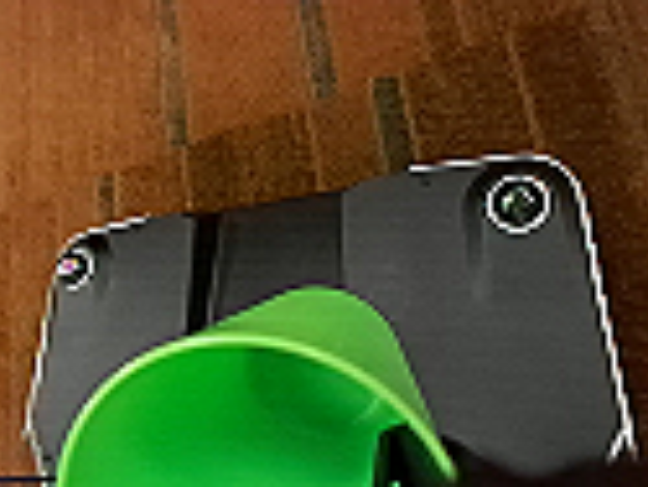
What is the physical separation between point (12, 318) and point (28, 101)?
1.700 feet

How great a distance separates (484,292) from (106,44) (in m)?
1.043

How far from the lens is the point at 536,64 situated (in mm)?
696

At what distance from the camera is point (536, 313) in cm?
40.9

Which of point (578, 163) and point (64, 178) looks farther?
point (64, 178)

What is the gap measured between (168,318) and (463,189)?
35.9 cm

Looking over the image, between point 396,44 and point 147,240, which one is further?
point 396,44

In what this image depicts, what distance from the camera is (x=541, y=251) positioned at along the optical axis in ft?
1.360

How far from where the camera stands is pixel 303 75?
2.806 feet

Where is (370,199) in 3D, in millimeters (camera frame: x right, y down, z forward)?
(51, -48, 505)

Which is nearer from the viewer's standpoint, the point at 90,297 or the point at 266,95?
the point at 90,297

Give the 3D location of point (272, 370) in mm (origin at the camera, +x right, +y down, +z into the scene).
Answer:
(-20, 50, 186)

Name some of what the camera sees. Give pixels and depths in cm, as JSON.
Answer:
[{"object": "small green bowl", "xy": [241, 401], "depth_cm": 18.0}]

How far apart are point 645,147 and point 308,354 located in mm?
689

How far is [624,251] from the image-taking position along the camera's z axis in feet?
2.005

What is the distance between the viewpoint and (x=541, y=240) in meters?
0.415

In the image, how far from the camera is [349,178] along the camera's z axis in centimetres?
78.8

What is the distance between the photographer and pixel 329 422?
18.7 cm
